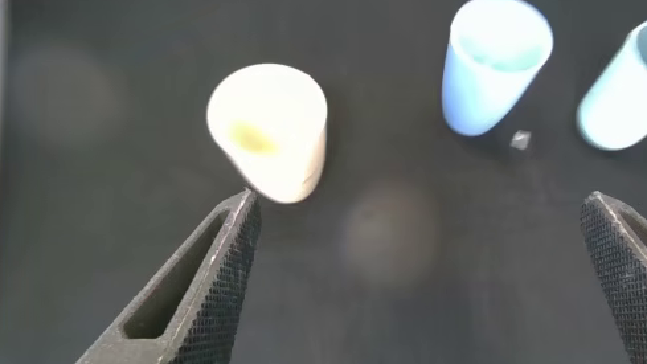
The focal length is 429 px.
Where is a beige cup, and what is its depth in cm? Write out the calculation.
Pixel: (269, 130)
Opposite edges: (266, 64), (266, 198)
Span in pixels = 198 - 64 = 134 px
Actual span: about 10.7 cm
Depth = focal length * actual span / span in pixels = 429 * 10.7 / 134 = 34.3 cm
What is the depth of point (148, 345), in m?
0.076
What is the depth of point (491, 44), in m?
0.350
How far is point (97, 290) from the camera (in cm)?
34.7
